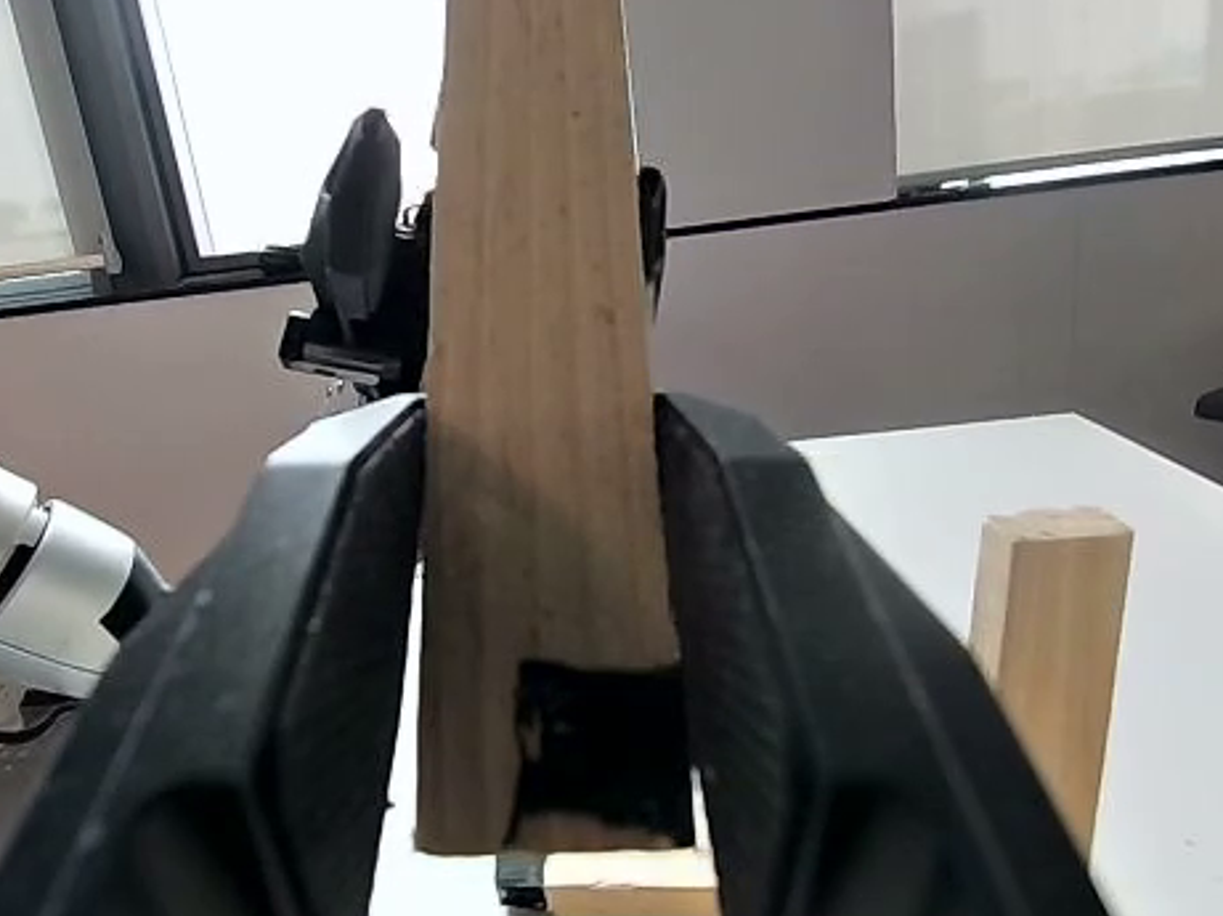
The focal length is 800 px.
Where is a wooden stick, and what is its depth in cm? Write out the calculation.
Location: (531, 351)
Opposite edges: (427, 361), (647, 351)
Size in pixels = √((647 − 427)² + (361 − 351)²) = 220 px
Actual size ≈ 2.9 cm
Distance = focal length × actual size ÷ size in pixels = 800 × 2.9 ÷ 220 = 10.5 cm
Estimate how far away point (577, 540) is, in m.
0.10
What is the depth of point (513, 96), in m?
0.12
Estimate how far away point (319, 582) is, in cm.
6.4
